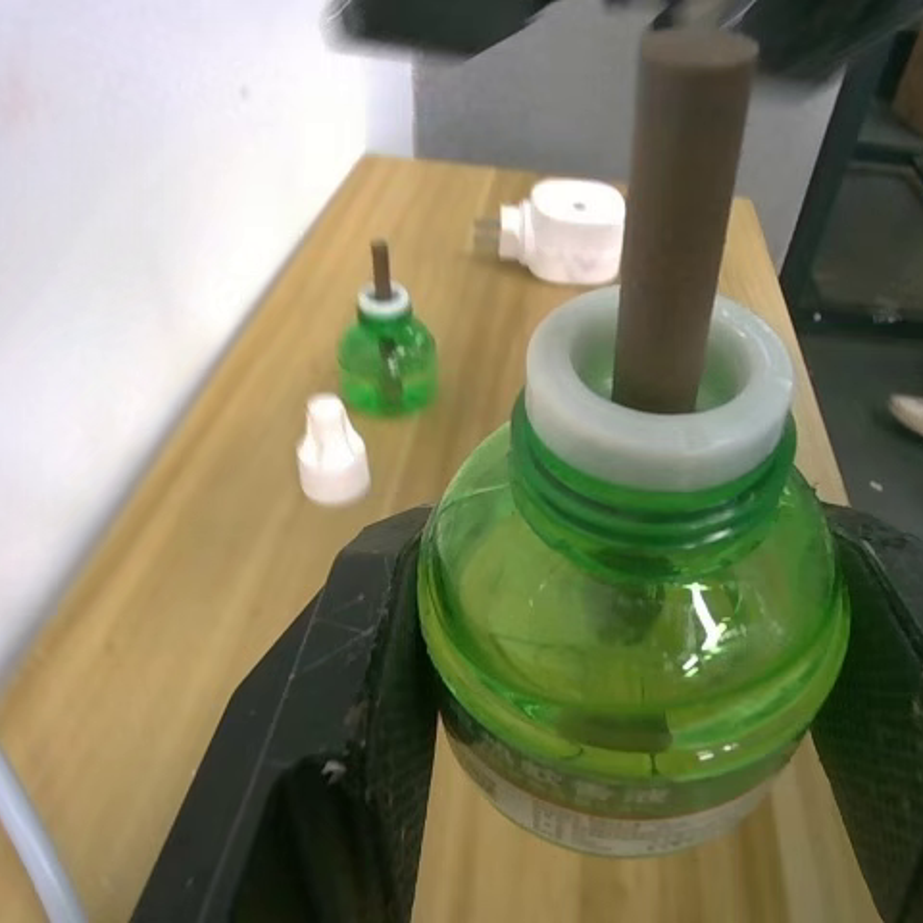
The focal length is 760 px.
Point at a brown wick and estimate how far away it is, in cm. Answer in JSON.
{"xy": [685, 193], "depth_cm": 5.5}
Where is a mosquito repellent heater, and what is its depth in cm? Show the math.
Position in the image: (560, 229)
Edge pixels: (545, 279), (553, 179)
Apparent size = √((553 - 545)² + (279 - 179)²) = 100 px
Real size ≈ 5.9 cm
Depth = focal length · real size / apparent size = 760 · 5.9 / 100 = 44.8 cm
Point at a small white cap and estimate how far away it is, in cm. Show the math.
Position in the image: (333, 452)
Edge pixels: (322, 393), (338, 507)
Apparent size = √((338 - 322)² + (507 - 393)²) = 115 px
Real size ≈ 4.5 cm
Depth = focal length · real size / apparent size = 760 · 4.5 / 115 = 29.7 cm
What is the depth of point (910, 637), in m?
0.065
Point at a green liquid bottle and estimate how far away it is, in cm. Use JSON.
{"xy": [631, 637], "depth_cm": 6.5}
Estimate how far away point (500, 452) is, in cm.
7.6
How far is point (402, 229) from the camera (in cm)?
47.2
